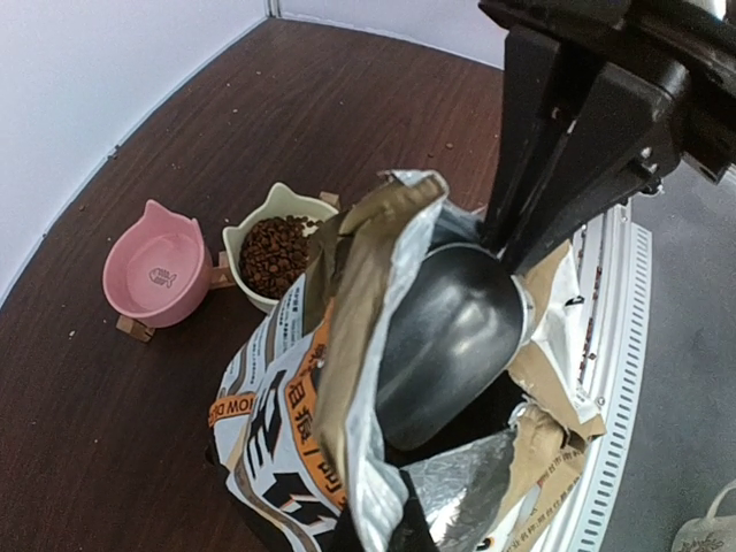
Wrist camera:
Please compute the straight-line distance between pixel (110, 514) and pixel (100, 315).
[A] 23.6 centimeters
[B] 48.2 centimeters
A
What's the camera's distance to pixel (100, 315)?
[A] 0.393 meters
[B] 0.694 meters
A
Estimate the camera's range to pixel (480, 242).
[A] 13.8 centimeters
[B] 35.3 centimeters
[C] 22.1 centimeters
A
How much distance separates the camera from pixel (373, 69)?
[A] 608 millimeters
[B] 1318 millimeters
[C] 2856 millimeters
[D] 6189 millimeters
A
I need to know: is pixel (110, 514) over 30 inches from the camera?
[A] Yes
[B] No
B
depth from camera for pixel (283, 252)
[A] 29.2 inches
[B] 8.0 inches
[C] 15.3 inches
C
